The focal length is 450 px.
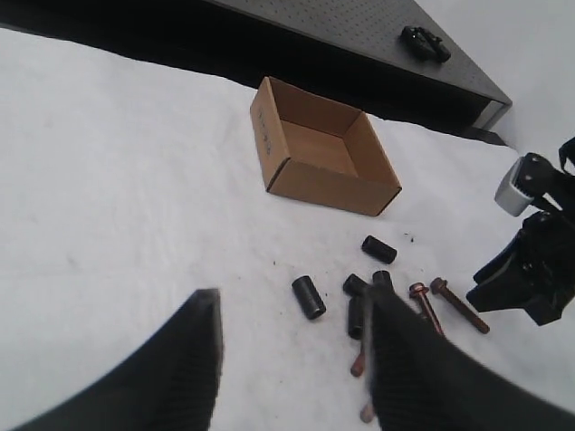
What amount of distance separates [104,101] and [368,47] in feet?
1.59

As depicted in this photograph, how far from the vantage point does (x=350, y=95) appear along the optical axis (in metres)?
0.79

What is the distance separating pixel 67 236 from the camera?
0.33 metres

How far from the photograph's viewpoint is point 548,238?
0.35 meters

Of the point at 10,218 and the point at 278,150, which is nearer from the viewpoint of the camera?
the point at 10,218

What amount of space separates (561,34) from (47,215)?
3.050 feet

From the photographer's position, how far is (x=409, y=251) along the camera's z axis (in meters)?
0.52

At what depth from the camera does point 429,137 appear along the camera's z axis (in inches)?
30.38

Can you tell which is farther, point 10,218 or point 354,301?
point 354,301

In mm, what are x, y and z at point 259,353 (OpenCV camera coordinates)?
(-21, 101, 333)

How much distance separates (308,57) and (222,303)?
0.51 m

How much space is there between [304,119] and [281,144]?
145mm

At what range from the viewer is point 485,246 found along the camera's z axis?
1.966ft

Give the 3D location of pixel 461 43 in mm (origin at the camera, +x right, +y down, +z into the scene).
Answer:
(413, -408, 1055)

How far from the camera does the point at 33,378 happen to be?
25.8 centimetres

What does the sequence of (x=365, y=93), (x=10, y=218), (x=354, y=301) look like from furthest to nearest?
(x=365, y=93)
(x=354, y=301)
(x=10, y=218)

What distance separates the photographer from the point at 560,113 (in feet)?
2.77

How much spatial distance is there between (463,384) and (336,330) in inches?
12.50

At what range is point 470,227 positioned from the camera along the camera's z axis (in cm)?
61.8

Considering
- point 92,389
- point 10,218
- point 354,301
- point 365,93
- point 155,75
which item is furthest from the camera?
point 365,93

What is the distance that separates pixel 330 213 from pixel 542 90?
640 mm

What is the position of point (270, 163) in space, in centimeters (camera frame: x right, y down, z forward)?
(-1.8, -5.5, 46.8)
